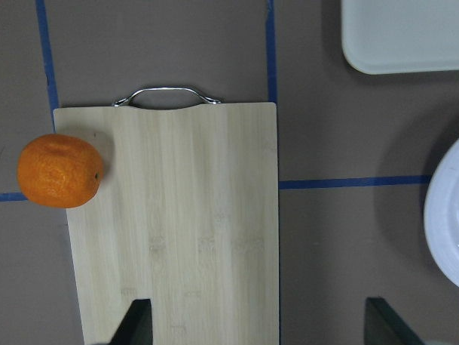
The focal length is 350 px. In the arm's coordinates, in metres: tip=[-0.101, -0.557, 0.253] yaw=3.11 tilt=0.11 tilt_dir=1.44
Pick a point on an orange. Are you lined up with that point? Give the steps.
Orange: at (61, 167)
Going straight down, the gripper lands at: (241, 187)
Error right in the image ≈ -0.167 m
Error up in the image ≈ 0.037 m
Image right, in the arm's axes = (cos(yaw), sin(yaw)) = (cos(3.11), sin(3.11)) = (-1.000, 0.032)
Image up, in the arm's axes = (-sin(yaw), cos(yaw)) = (-0.032, -1.000)
Move = error right * image right + error up * image up = -0.167 * (-1.000, 0.032) + 0.037 * (-0.032, -1.000) = (0.166, -0.042) m
New position = tip + move = (-0.101, -0.557) + (0.166, -0.042) = (0.065, -0.599) m
Length of the move = sqrt(0.166^2 + (-0.042)^2) = 0.171 m
Lined up (within 0.02 m)? 0.171 >= 0.02, so no
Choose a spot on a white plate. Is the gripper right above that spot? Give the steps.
White plate: at (446, 203)
Going straight down, the gripper lands at: (241, 187)
Error right in the image ≈ 0.225 m
Error up in the image ≈ -0.014 m
Image right, in the arm's axes = (cos(yaw), sin(yaw)) = (cos(3.11), sin(3.11)) = (-1.000, 0.032)
Image up, in the arm's axes = (-sin(yaw), cos(yaw)) = (-0.032, -1.000)
Move = error right * image right + error up * image up = 0.225 * (-1.000, 0.032) + (-0.014) * (-0.032, -1.000) = (-0.225, 0.021) m
New position = tip + move = (-0.101, -0.557) + (-0.225, 0.021) = (-0.326, -0.536) m
Length of the move = sqrt((-0.225)^2 + 0.021^2) = 0.226 m
Lined up (within 0.02 m)? 0.226 >= 0.02, so no
